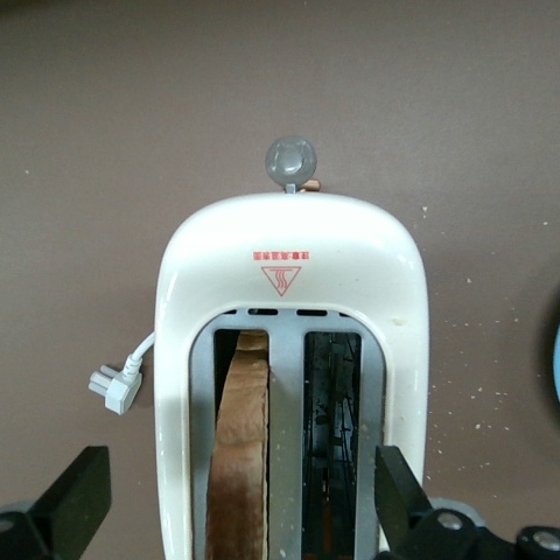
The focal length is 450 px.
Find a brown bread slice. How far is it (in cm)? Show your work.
Position in the image: (242, 449)
Opposite edges: (213, 446), (267, 446)
Size in pixels = 267 − 213 = 54 px
Real size ≈ 1.9 cm
Distance from the camera = focal length × real size ÷ size in pixels = 450 × 1.9 ÷ 54 = 15.8 cm
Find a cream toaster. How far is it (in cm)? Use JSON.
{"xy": [289, 350], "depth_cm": 20.6}
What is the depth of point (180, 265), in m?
0.201
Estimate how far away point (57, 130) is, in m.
0.364
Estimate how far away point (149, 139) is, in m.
0.357
